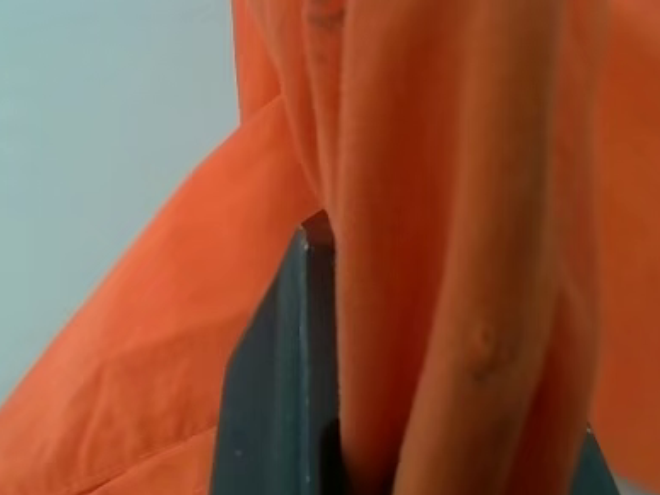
Prompt: Camera distance of point column 62, row 221 in inches? Round it.
Response: 10

Prompt: What's the 3D distance point column 39, row 247 to point column 145, row 63 in inches? Round it.
Response: 3

Prompt: Point column 337, row 403 vs point column 39, row 247, which is nearer the lens?
Response: point column 337, row 403

Prompt: Of point column 529, row 39 and point column 145, row 63, is the latter farther from the camera?
Response: Yes.

Prompt: Please determine how far apart point column 252, row 439 and point column 62, row 221 are. Use inches. Round it.
Response: 8

